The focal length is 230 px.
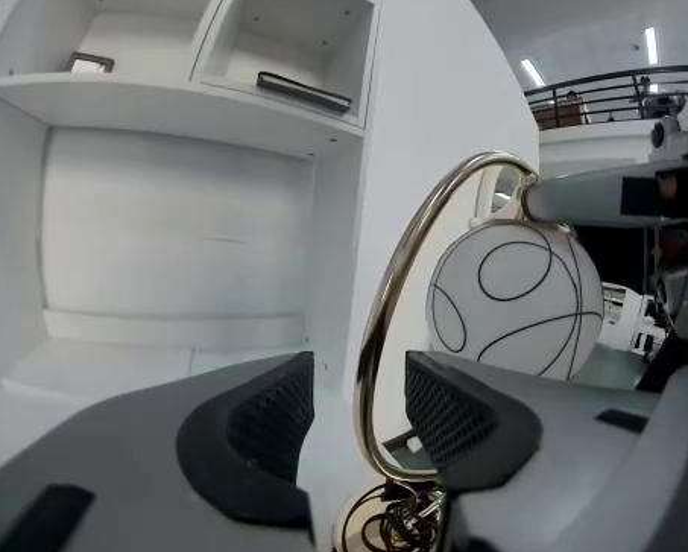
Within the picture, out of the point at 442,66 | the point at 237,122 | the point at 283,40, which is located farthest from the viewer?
the point at 442,66

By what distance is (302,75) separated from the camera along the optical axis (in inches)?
18.28

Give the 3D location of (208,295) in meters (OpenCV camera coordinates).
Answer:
(-0.322, 0.054, 0.514)

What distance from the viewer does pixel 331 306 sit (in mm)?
488

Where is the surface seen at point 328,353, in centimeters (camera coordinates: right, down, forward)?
(-3.4, 17.2, 50.6)

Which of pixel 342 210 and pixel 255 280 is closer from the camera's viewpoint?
pixel 342 210

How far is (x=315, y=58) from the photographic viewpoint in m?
0.46

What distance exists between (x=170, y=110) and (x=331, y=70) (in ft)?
1.30

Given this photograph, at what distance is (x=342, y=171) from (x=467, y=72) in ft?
3.21

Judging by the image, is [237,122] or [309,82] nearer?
[237,122]

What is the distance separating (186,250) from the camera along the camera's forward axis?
1.544 ft

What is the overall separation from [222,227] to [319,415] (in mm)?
447

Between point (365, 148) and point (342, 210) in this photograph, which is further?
point (342, 210)

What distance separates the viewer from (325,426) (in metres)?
0.38

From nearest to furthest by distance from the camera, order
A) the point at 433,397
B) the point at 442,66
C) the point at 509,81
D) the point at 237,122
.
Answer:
1. the point at 433,397
2. the point at 237,122
3. the point at 442,66
4. the point at 509,81

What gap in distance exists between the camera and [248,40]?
372mm

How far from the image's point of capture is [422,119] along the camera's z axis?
26.31 inches

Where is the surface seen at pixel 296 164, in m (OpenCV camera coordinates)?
(-0.124, -0.280, 0.537)

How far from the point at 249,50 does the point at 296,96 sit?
0.34 meters

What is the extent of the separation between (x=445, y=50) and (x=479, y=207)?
0.73 m

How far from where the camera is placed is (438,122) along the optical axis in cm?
70.3

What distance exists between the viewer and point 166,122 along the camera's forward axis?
0.32 m

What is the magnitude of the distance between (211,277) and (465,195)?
0.98 metres
